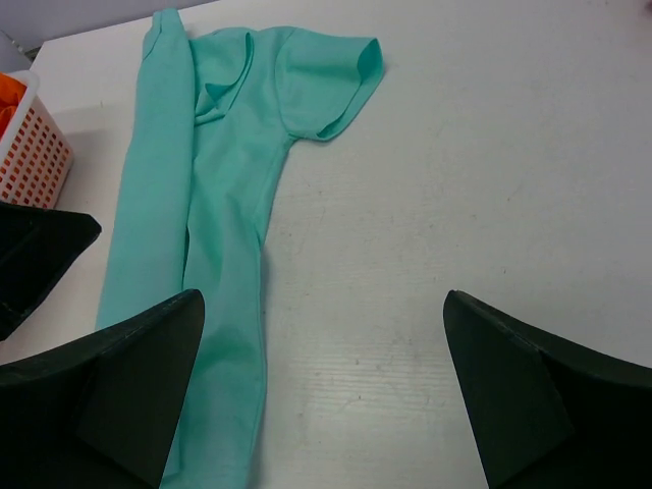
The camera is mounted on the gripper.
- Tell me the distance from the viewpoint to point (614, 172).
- I'd estimate 335 mm.
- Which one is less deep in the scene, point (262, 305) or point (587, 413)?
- Closer: point (587, 413)
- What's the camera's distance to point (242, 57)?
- About 519 mm from the camera.
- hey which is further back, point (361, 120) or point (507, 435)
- Farther: point (361, 120)
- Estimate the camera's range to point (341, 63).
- Estimated at 448 mm.
